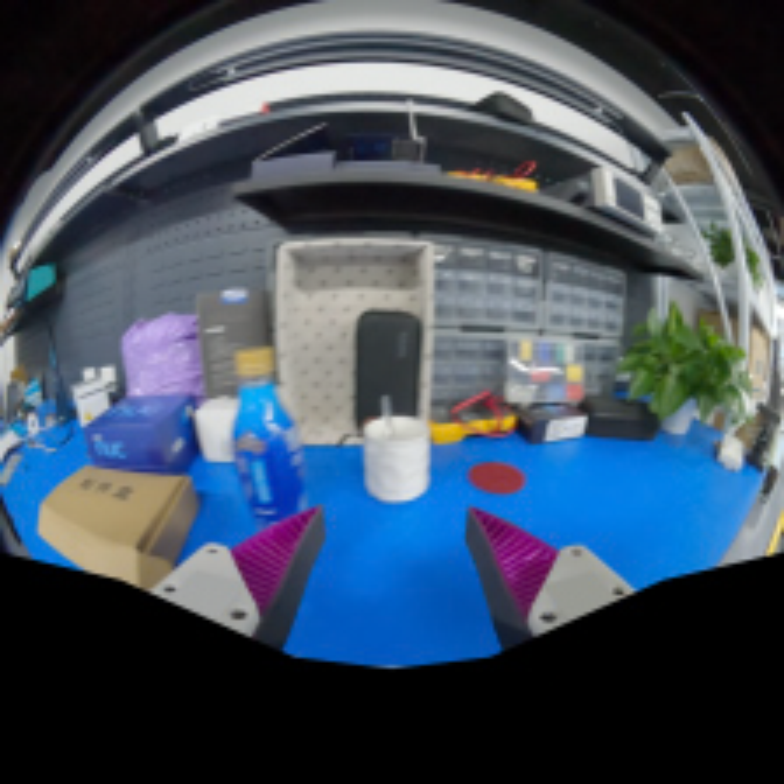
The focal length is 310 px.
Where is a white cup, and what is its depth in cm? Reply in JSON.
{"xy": [397, 460], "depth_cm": 36.3}
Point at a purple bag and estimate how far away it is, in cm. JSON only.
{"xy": [162, 355], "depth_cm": 46.9}
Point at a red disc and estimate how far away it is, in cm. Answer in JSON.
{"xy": [491, 477], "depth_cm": 43.5}
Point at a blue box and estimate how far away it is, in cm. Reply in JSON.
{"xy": [155, 435], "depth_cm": 33.4}
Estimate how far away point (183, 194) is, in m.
0.57
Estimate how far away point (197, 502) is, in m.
0.34
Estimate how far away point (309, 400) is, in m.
0.59
